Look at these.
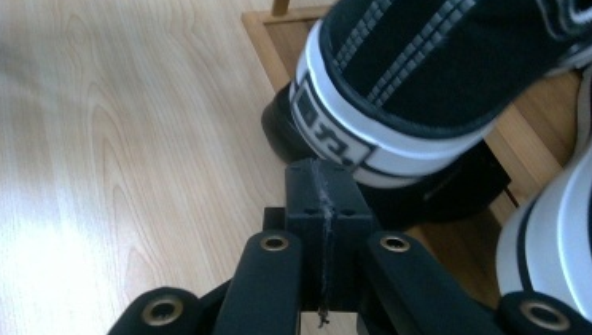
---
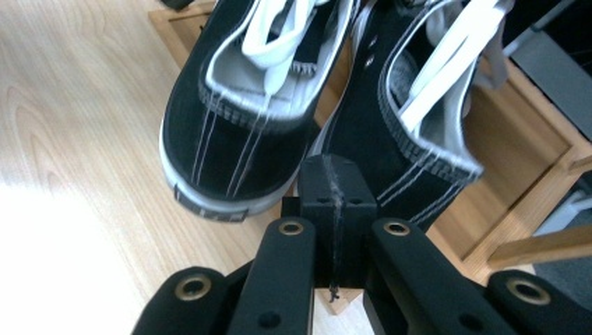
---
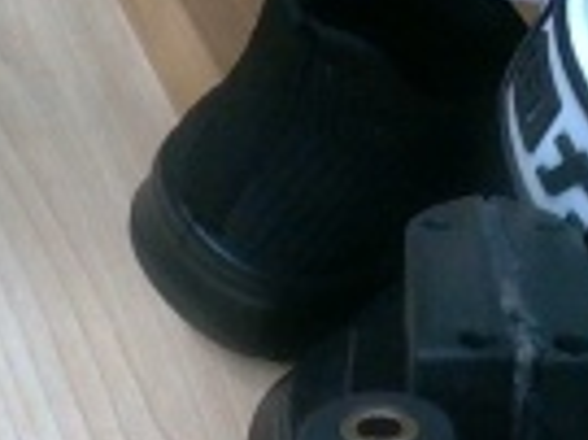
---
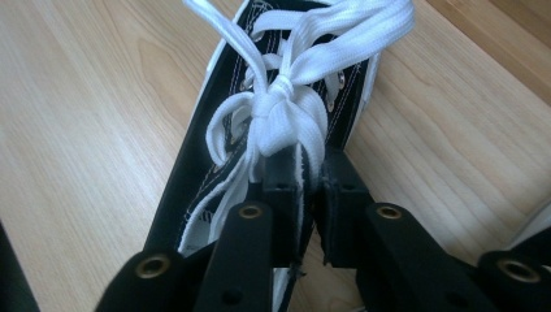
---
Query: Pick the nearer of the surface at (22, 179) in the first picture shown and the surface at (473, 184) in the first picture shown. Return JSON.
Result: {"estimate": "surface at (22, 179) in the first picture shown"}
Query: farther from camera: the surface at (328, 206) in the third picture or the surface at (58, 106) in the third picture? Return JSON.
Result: {"estimate": "surface at (58, 106) in the third picture"}
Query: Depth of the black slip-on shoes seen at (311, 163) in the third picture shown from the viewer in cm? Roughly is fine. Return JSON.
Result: {"estimate_cm": 24}
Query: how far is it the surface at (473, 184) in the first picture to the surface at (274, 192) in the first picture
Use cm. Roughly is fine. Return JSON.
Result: {"estimate_cm": 19}
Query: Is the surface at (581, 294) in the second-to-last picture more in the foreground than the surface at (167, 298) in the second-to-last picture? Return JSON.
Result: {"estimate": true}
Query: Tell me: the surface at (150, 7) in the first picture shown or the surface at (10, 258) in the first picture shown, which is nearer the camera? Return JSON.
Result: {"estimate": "surface at (10, 258) in the first picture shown"}
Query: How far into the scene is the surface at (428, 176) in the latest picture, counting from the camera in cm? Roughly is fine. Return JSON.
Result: {"estimate_cm": 16}
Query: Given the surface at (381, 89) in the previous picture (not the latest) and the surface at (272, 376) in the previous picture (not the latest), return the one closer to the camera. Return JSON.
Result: {"estimate": "surface at (381, 89) in the previous picture (not the latest)"}
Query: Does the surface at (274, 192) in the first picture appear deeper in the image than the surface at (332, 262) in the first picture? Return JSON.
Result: {"estimate": true}
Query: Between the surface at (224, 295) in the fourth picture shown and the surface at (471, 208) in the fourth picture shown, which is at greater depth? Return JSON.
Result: {"estimate": "surface at (471, 208) in the fourth picture shown"}
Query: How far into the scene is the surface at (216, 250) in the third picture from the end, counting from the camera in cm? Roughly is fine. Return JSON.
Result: {"estimate_cm": 33}
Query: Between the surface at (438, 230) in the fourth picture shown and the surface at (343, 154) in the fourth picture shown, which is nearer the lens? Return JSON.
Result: {"estimate": "surface at (343, 154) in the fourth picture shown"}
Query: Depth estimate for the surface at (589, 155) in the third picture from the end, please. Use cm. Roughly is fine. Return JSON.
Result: {"estimate_cm": 25}
